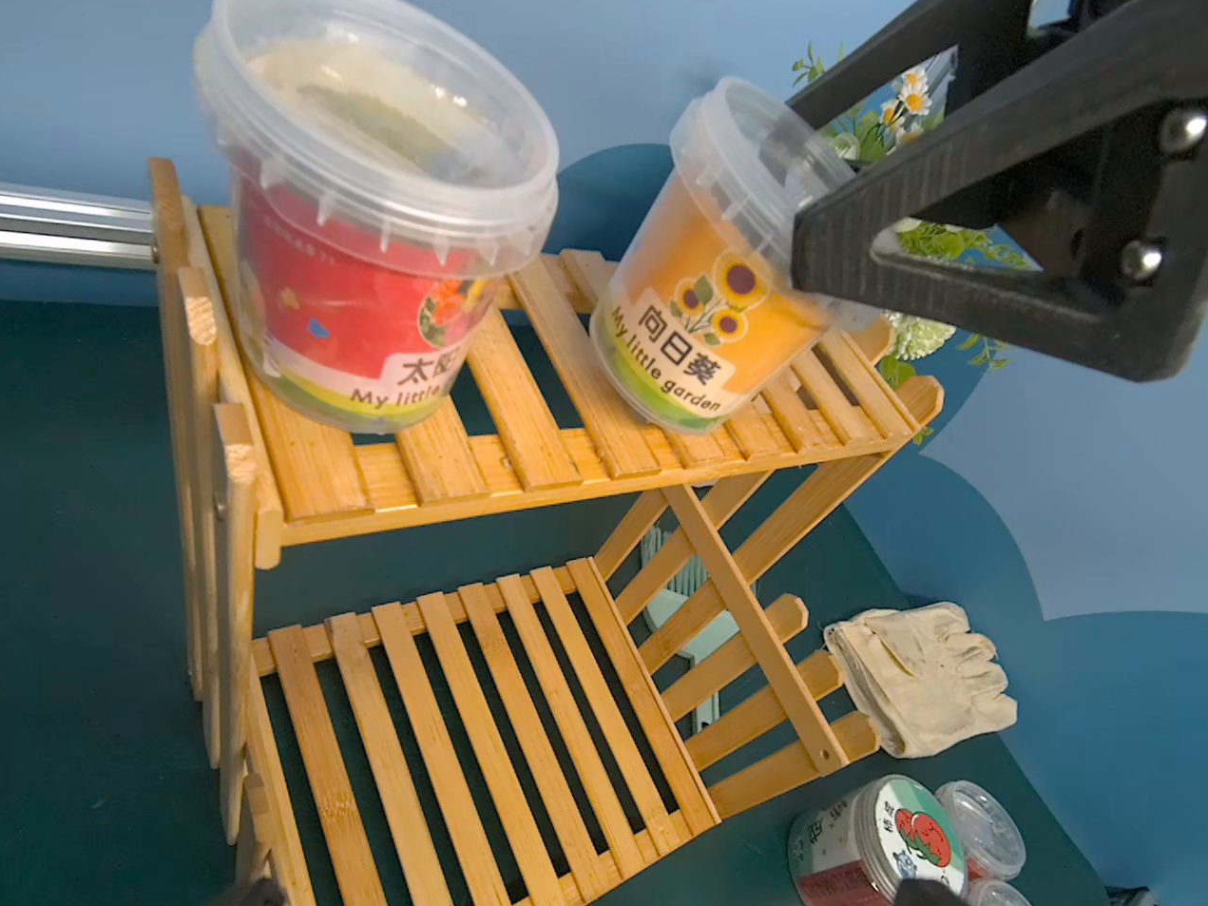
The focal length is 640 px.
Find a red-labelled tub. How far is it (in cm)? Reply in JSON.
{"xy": [369, 238], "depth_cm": 11.2}
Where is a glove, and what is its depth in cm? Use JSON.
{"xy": [921, 676], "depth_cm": 62.9}
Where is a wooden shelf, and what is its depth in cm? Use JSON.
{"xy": [475, 730], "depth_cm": 39.7}
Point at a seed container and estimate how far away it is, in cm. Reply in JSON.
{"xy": [713, 306], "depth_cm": 15.7}
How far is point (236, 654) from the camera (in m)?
0.18
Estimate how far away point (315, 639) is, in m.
0.39
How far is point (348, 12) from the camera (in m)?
0.13
